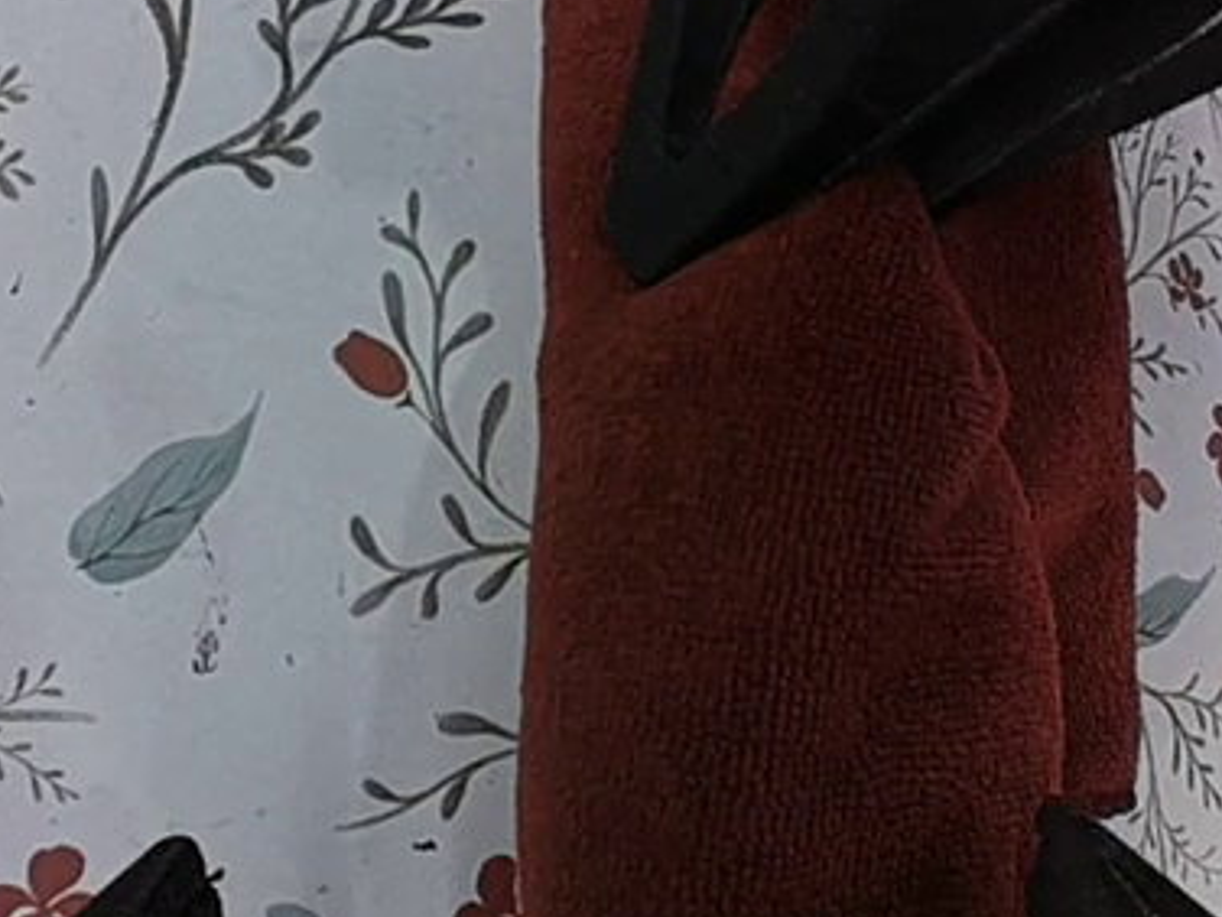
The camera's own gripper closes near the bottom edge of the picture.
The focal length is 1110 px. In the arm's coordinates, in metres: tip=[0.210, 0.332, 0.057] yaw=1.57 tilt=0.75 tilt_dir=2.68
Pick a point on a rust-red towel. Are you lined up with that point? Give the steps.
Rust-red towel: at (836, 580)
Spot straight below the gripper: (627, 895)
Gap right in the picture ≈ 0.019 m
Gap up in the picture ≈ 0.029 m
Picture right, in the arm's axes = (cos(yaw), sin(yaw)) = (cos(1.57), sin(1.57)) = (0.001, 1.000)
Picture up, in the arm's axes = (-sin(yaw), cos(yaw)) = (-1.000, 0.001)
Move = gap right × picture right + gap up × picture up = 0.019 × (0.001, 1.000) + 0.029 × (-1.000, 0.001) = (-0.029, 0.019) m
New position = tip + move = (0.210, 0.332) + (-0.029, 0.019) = (0.181, 0.351) m
Distance to move = √((-0.029)² + 0.019²) = 0.035 m
Lined up (within 0.02 m)? 0.035 ≥ 0.02, so no
